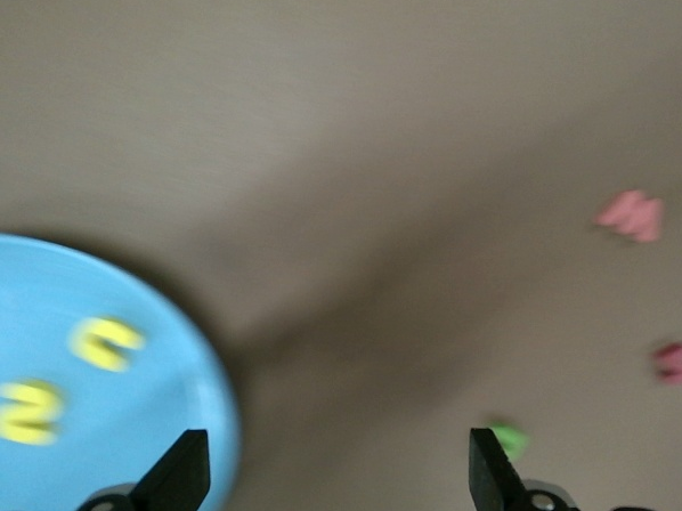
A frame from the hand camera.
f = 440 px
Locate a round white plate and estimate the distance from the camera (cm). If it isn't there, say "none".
none
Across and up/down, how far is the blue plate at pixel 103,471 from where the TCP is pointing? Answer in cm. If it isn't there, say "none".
13.2 to the left and 5.2 down
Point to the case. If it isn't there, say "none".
none
